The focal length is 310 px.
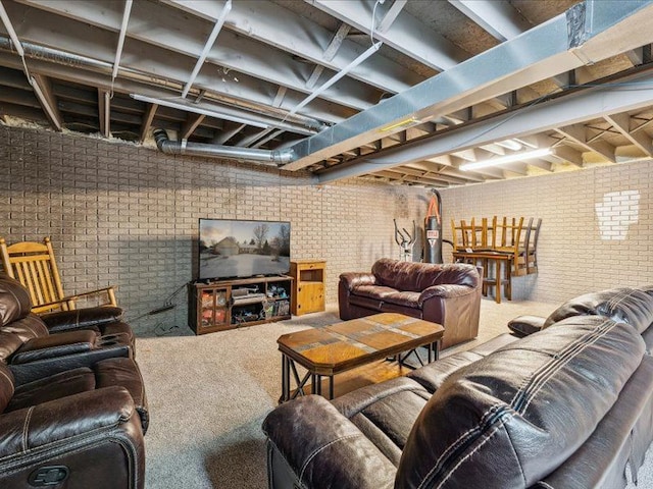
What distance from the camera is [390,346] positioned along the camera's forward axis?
2.17m

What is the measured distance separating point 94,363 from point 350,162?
12.8ft

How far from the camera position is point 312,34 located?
2.04m

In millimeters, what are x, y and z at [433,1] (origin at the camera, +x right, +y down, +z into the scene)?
(642, -1465, 1863)

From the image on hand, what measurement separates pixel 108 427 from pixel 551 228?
21.9 feet

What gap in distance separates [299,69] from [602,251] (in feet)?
18.1

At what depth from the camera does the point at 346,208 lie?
587 centimetres

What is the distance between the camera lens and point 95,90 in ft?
9.92

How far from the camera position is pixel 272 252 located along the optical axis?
4492 millimetres

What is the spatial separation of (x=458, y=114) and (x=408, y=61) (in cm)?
101

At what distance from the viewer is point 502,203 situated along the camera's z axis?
623cm

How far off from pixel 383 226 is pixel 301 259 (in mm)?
2082

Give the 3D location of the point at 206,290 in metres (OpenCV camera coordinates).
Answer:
(-1.52, 0.59, 3.94)

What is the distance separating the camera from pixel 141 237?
395cm

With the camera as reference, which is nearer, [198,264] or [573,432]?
[573,432]

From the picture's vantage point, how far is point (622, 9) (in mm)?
1395

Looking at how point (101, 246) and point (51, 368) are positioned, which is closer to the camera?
point (51, 368)

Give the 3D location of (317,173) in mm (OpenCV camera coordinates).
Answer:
(-152, -1246, 5438)

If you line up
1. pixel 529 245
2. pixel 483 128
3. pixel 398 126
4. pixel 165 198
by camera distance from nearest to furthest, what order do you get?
pixel 398 126 → pixel 483 128 → pixel 165 198 → pixel 529 245

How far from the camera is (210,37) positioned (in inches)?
71.6

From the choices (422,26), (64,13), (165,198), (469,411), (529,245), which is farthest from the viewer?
(529,245)

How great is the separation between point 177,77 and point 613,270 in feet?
21.1

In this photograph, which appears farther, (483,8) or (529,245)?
(529,245)
